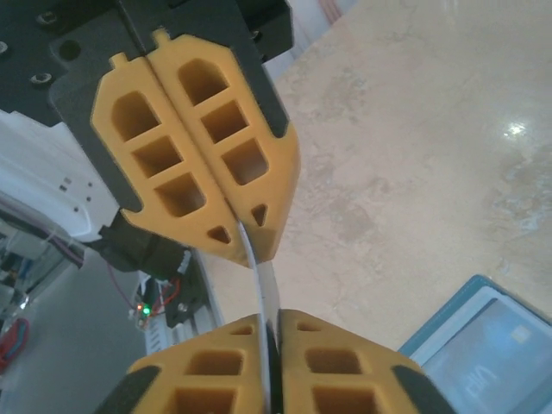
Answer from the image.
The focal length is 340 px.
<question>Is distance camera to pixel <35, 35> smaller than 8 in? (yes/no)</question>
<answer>Yes</answer>
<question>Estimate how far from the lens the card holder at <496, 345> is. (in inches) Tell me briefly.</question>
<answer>That's 9.6 in.</answer>
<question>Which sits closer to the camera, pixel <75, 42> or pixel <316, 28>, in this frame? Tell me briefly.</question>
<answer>Pixel <75, 42> is closer to the camera.</answer>
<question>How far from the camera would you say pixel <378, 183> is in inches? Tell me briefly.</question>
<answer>15.5 in.</answer>
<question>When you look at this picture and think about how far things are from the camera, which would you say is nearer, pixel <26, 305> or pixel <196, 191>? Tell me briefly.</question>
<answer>Pixel <196, 191> is in front.</answer>
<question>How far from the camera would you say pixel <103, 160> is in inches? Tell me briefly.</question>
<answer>3.5 in from the camera.</answer>
